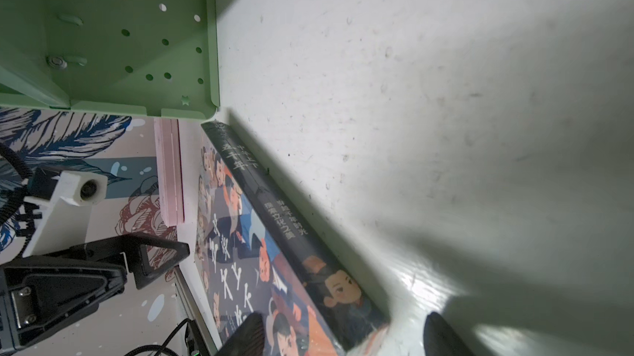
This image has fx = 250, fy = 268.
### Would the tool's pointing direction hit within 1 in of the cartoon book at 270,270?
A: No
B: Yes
A

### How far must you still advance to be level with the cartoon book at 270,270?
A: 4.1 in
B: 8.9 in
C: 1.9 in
C

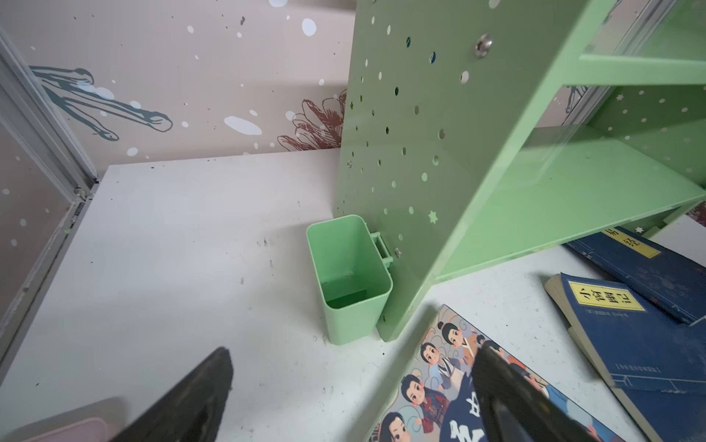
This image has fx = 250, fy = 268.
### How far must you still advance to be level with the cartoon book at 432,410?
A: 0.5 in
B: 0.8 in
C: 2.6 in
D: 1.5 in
C

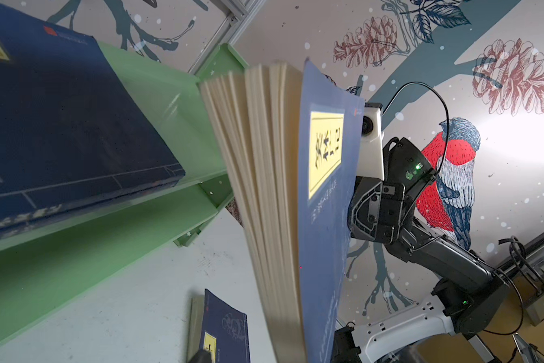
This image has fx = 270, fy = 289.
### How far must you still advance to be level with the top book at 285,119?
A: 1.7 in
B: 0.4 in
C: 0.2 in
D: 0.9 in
D

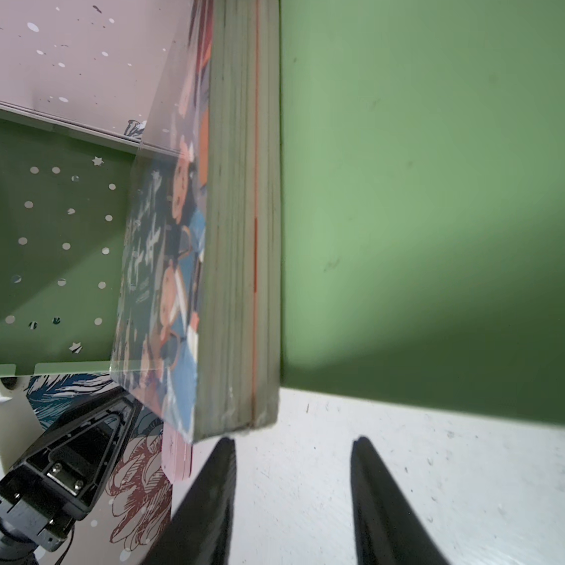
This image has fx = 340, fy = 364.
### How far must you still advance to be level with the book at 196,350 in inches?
0.4 in

